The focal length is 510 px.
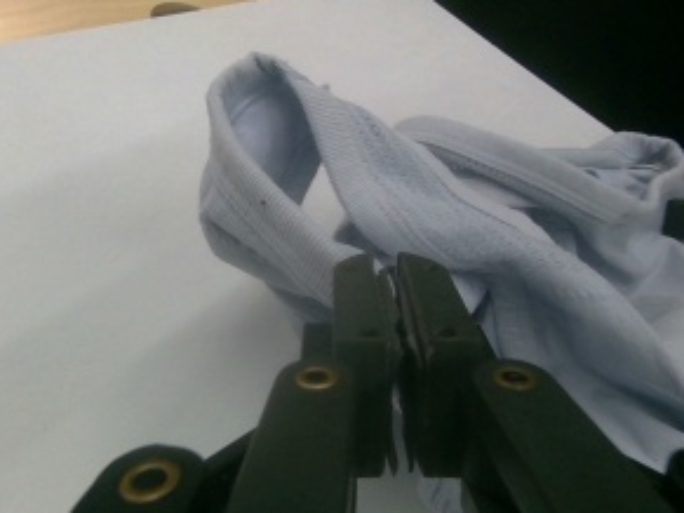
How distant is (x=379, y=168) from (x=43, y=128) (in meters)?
0.195

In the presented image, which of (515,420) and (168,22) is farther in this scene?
(168,22)

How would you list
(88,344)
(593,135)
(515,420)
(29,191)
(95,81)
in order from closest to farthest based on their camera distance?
(515,420) < (88,344) < (29,191) < (95,81) < (593,135)

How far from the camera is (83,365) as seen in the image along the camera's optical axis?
190 mm

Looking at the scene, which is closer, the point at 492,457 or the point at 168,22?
the point at 492,457

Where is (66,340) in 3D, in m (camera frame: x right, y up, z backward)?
(-0.106, -0.032, -0.194)

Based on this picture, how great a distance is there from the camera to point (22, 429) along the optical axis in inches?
6.71

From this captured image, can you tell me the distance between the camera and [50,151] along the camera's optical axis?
0.803 ft

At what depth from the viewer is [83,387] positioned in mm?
185

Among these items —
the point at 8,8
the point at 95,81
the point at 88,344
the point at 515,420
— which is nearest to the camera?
the point at 515,420

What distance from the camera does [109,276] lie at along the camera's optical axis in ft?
0.708

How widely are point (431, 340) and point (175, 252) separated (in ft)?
0.596

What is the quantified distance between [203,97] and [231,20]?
0.327ft

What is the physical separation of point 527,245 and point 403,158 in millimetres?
44

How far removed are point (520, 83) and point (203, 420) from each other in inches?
16.39

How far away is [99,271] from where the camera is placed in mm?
215

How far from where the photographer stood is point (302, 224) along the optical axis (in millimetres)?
124

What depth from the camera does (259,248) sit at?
136mm

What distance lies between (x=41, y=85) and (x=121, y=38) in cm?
6.8

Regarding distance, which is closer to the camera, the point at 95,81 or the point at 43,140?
the point at 43,140

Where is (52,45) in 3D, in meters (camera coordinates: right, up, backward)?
(-0.165, 0.120, -0.290)

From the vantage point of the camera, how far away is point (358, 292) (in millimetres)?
94

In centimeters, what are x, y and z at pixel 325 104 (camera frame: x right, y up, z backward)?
(-0.5, 4.2, -14.4)
